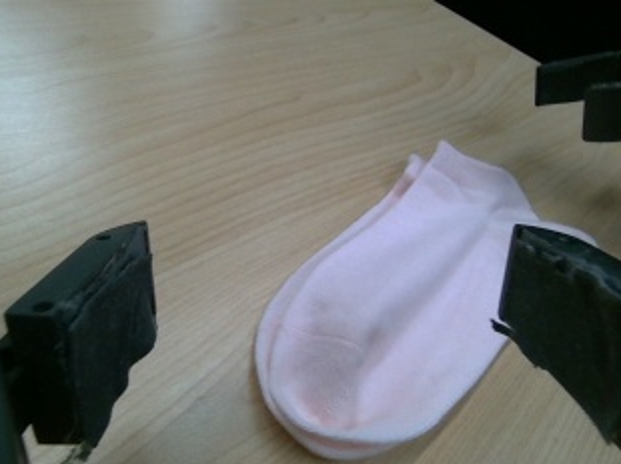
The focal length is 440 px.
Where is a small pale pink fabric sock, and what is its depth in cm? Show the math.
Position in the image: (377, 343)
Edge pixels: (327, 246), (483, 371)
Apparent size = sqrt((483 - 327)**2 + (371 - 246)**2) = 200 px
Physical size ~ 7.6 cm
Depth = focal length * physical size / apparent size = 440 * 7.6 / 200 = 16.7 cm
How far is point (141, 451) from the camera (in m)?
0.12
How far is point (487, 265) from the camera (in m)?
0.20
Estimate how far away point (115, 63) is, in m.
0.24
